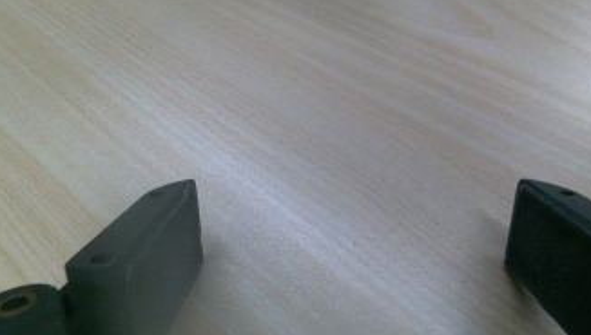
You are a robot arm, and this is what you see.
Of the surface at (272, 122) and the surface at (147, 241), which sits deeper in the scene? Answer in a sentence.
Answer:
Measured from the camera, the farther of the surface at (272, 122) and the surface at (147, 241) is the surface at (272, 122).
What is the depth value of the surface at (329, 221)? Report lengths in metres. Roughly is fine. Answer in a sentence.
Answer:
The distance between the lens and the surface at (329, 221) is 0.11 m.
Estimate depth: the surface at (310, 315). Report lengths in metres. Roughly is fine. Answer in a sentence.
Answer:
The range from the camera to the surface at (310, 315) is 0.09 m.
